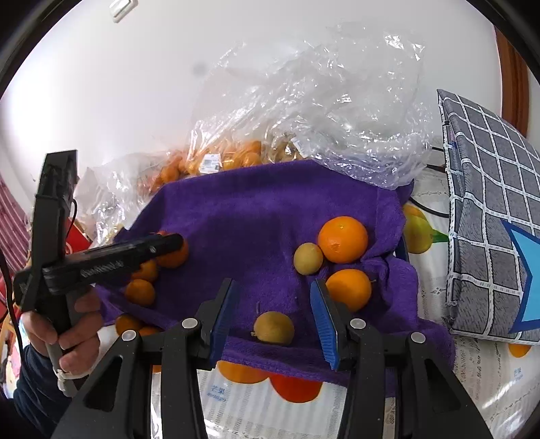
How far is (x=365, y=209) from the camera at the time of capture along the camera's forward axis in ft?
0.62

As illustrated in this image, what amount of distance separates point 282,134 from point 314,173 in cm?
9.4

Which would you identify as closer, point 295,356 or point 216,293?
point 295,356

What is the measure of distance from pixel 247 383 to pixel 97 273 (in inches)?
5.22

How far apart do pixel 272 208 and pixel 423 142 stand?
18.7cm

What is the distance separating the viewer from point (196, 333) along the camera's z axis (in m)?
0.07

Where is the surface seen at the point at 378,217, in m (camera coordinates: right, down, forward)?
(0.092, -0.002, 0.161)

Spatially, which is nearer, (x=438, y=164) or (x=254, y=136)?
(x=438, y=164)

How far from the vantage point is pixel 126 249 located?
122 millimetres

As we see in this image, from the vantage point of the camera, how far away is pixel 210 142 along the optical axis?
36.9 centimetres

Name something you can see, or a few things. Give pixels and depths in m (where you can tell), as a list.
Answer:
- towel [256, 210]: 0.251 m
- small yellow-green fruit [274, 328]: 0.120 m
- checked grey cushion [490, 210]

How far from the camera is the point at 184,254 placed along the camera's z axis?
0.705ft

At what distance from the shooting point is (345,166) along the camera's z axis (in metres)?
0.20

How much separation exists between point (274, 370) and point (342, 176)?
18.9cm

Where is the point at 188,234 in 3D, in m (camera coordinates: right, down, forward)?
(-0.105, 0.018, 0.256)

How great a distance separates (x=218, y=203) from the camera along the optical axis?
0.29m

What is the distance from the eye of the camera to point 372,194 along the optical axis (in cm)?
18.2

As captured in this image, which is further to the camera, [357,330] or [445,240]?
[445,240]
